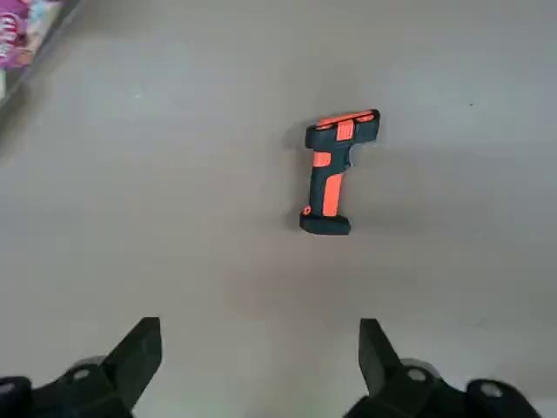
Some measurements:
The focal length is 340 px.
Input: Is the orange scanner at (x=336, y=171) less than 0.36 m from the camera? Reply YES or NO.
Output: NO
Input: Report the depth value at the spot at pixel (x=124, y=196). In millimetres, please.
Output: Around 516 mm
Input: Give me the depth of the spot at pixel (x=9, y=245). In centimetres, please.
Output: Around 52.6 cm
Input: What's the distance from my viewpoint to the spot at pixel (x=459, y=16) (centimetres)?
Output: Around 47.5 cm
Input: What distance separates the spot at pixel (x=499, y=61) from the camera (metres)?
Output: Around 0.493 m
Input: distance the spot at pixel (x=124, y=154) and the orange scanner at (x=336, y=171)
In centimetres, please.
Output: Around 31.4 cm
